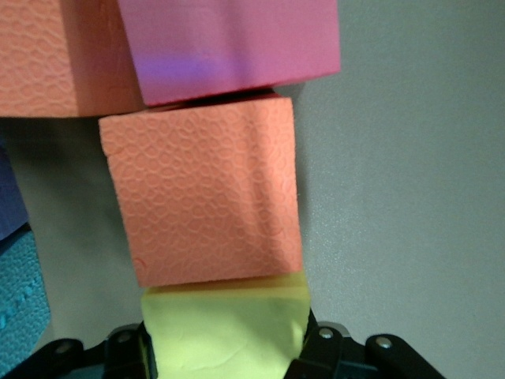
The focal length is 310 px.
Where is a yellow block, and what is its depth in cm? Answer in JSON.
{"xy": [237, 329], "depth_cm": 11.2}
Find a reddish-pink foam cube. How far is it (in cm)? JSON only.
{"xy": [195, 49], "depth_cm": 8.9}
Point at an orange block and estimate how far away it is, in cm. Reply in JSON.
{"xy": [203, 174], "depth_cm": 9.9}
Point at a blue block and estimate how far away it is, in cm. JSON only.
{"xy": [25, 315], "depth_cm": 15.7}
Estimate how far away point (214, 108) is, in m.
0.09
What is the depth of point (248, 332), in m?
0.11
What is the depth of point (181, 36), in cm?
8.8
